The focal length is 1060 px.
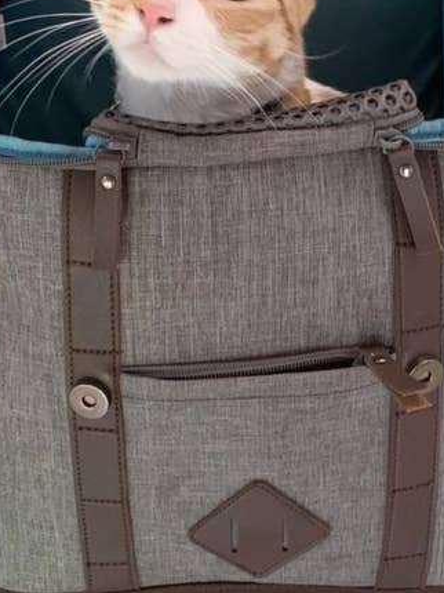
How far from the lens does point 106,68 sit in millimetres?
926

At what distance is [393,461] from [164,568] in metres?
0.15

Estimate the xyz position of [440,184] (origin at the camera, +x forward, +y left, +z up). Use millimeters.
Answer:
(550, -114, 58)

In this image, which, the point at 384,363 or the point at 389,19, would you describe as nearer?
the point at 384,363

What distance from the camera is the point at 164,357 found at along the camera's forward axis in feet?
1.94

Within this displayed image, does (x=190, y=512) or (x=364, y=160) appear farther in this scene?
(x=190, y=512)

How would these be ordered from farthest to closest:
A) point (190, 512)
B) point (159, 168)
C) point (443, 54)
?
point (443, 54) → point (190, 512) → point (159, 168)

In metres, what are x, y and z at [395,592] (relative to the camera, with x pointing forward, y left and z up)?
(0.68, -0.11, -0.18)

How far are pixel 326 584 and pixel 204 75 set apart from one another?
33 centimetres

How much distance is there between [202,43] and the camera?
2.16 feet

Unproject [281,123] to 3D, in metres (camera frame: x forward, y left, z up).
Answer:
(0.53, -0.03, 0.09)

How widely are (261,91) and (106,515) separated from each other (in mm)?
291

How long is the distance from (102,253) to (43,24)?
0.41 metres

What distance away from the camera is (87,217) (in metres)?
0.55

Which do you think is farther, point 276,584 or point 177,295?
point 276,584

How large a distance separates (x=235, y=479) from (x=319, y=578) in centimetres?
9

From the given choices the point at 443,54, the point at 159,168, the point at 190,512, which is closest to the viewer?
the point at 159,168

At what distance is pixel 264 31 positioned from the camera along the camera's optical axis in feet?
2.26

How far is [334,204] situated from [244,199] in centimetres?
5

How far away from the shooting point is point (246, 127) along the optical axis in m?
0.53

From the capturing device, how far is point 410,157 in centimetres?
53

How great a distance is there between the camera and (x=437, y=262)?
57cm

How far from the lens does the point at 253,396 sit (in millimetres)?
601
